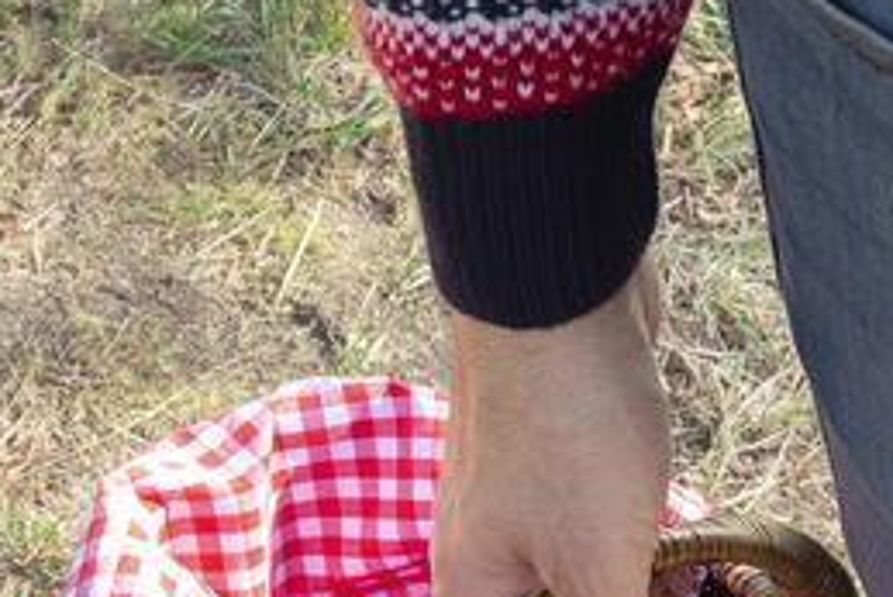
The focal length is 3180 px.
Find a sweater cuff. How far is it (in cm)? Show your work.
Pixel: (539, 201)
Endpoints: (436, 270), (667, 67)
Size in pixels = √((667 − 436)² + (270 − 67)²) = 308 px
Real size ≈ 10.6 cm
Depth = focal length × real size / size in pixels = 3180 × 10.6 / 308 = 109.4 cm
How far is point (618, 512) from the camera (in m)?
1.156
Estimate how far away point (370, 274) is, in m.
2.153
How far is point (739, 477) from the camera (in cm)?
205.2
